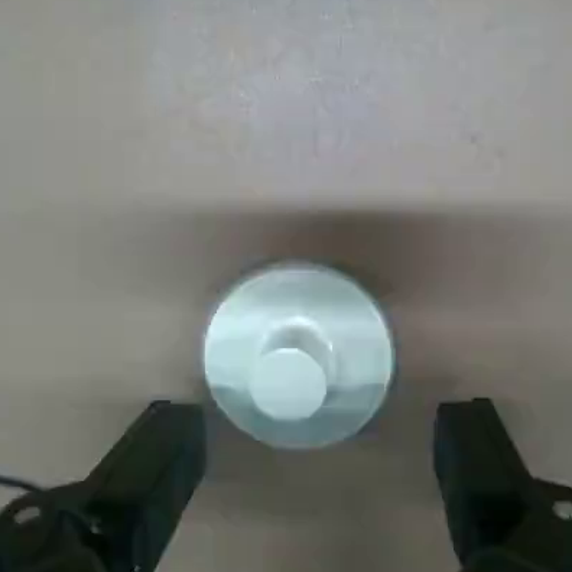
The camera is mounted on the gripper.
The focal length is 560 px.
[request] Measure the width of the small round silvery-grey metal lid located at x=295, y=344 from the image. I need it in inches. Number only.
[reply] 2.3
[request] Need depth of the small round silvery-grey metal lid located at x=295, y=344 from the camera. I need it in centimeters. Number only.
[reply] 16.6
